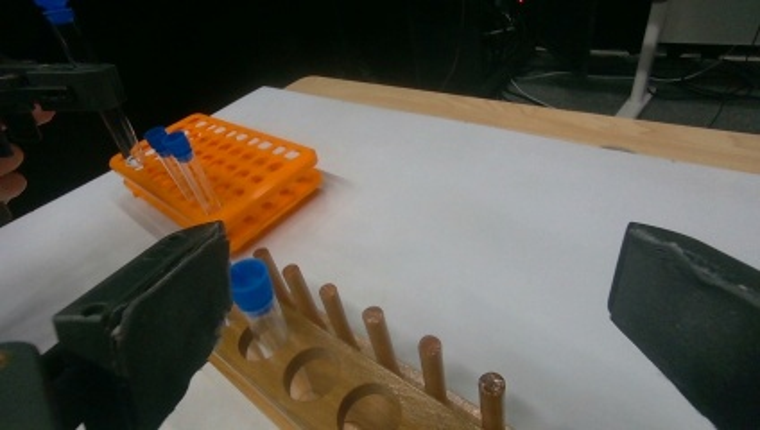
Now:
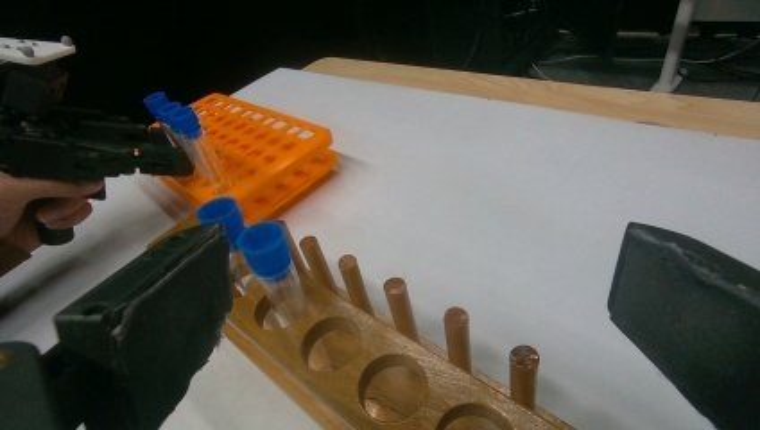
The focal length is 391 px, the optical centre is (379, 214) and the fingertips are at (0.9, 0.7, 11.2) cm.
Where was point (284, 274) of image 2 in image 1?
[266, 308]
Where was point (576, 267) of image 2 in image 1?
[548, 289]
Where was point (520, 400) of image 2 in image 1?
[490, 424]
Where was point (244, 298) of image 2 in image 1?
[229, 328]
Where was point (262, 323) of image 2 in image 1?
[246, 353]
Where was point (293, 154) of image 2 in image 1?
[279, 174]
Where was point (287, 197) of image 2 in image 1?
[274, 216]
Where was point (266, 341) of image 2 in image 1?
[249, 371]
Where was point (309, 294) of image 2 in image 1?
[291, 324]
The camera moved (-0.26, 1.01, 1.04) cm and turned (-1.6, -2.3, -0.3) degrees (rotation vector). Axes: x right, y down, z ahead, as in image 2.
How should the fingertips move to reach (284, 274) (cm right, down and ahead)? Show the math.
In image 1: (266, 308)
Lens distortion: small
Corrected for the turn = (266, 308) rotated by (1.6, 2.3, 0.3) degrees = (283, 295)
Parallax in y = 295 - 274 = 21 px
Pixels from centre = 295 - 214 = 81 px
Depth = (focal length * move down - pixels from centre * move ahead) / parallax = (391 * 1.01 - 81 * 1.04) / 21 = (394.91 - 84.24) / 21 = 310.67 / 21 = 14.8 cm
Right of the camera = (x - centre x) * depth / focal length = (284 - 379) * 14.8 / 391 = -3.6 cm
Down from the camera = (y - centre y) * depth / focal length = (274 - 214) * 14.8 / 391 = 2.3 cm
From the fingertips = (right, down, depth) - fingertips = (-3.6, 2.3, 14.8) - (0.9, 0.7, 11.2) = (-4.5, 1.6, 3.6) cm
Would the fingertips close on that exact spot? no
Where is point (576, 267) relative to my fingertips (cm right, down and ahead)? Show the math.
In image 1: (548, 289)
Lens distortion: small
Corrected for the turn = (548, 289) rotated by (1.6, 2.3, 0.3) degrees = (566, 280)
Parallax in y = 280 - 267 = 13 px
Pixels from centre = 280 - 214 = 66 px
Depth = (focal length * move down - pixels from centre * move ahead) / parallax = (391 * 1.01 - 66 * 1.04) / 13 = (394.91 - 68.64) / 13 = 326.27 / 13 = 25.1 cm
Right of the camera = (x - centre x) * depth / focal length = (576 - 379) * 25.1 / 391 = 12.6 cm
Down from the camera = (y - centre y) * depth / focal length = (267 - 214) * 25.1 / 391 = 3.4 cm
From the fingertips = (right, down, depth) - fingertips = (12.6, 3.4, 25.1) - (0.9, 0.7, 11.2) = (11.7, 2.7, 13.9) cm
Would the fingertips close on that exact spot? no
